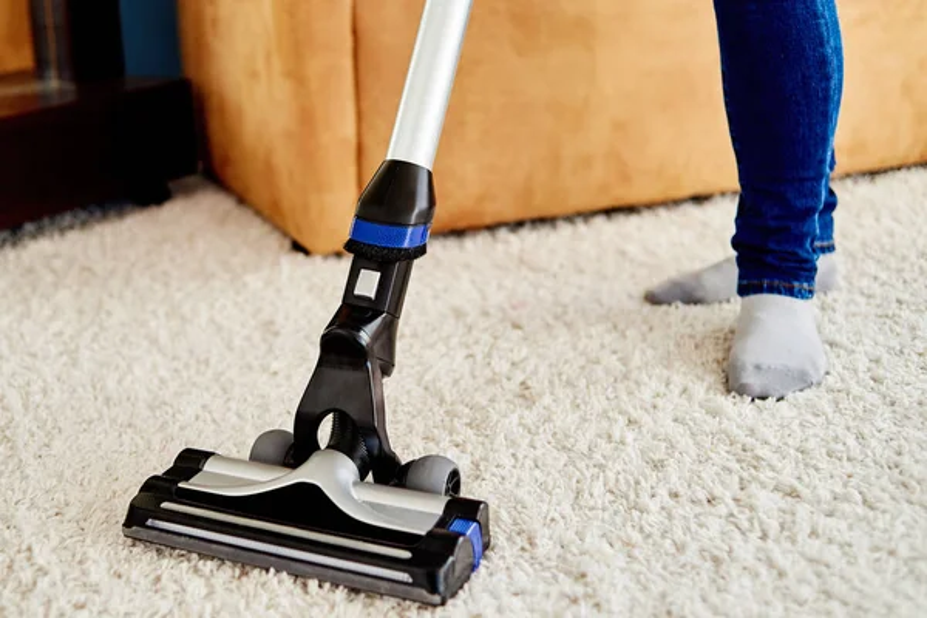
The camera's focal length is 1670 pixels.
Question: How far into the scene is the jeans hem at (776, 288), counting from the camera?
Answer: Approx. 160.0 cm

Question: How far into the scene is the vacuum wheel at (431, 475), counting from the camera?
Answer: Approx. 127.7 cm

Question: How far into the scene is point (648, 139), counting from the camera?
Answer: Approx. 208.2 cm

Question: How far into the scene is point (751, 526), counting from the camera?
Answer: Approx. 131.9 cm

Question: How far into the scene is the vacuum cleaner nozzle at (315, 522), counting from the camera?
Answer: Approx. 123.7 cm

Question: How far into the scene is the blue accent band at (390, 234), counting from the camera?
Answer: Approx. 128.4 cm

